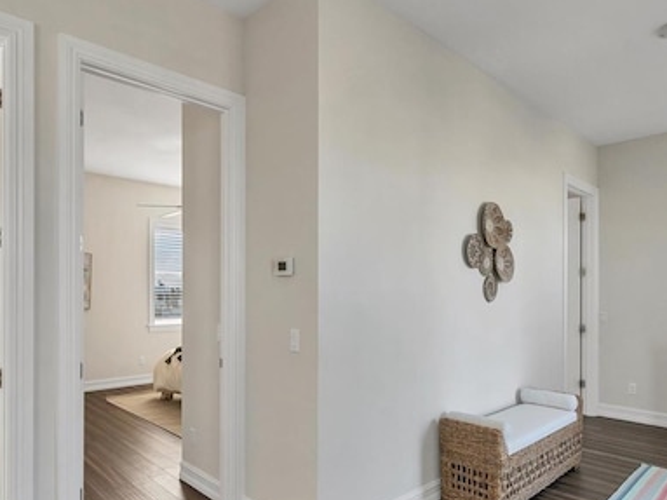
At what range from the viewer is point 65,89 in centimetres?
225

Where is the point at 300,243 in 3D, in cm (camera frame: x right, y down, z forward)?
(-17, -3, 253)

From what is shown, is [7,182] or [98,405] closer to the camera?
[7,182]

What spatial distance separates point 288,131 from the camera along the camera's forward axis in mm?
2649

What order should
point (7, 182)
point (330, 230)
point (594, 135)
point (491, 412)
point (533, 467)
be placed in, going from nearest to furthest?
point (7, 182), point (330, 230), point (533, 467), point (491, 412), point (594, 135)

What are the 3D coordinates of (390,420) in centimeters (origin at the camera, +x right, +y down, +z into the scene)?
(33, 99, 278)

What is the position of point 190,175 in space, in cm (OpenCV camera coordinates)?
(-101, -52, 351)

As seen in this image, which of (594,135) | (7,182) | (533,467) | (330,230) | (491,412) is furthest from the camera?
(594,135)

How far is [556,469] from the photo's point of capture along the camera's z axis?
329 centimetres

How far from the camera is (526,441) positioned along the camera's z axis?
9.76ft

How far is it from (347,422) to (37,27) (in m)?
2.34

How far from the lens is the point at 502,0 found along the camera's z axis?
2.86m

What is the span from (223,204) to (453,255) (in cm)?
156

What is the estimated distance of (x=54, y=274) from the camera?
2.18 meters

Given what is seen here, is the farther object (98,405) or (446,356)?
(98,405)

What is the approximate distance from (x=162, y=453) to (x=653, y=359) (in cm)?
481

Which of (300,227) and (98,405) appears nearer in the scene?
(300,227)

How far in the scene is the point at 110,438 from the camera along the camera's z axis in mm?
4337

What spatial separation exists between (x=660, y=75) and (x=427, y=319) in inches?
104

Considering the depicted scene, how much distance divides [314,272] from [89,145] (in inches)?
159

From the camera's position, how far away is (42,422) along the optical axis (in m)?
2.11

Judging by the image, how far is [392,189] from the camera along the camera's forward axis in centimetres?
290

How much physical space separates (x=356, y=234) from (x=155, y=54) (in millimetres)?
1378
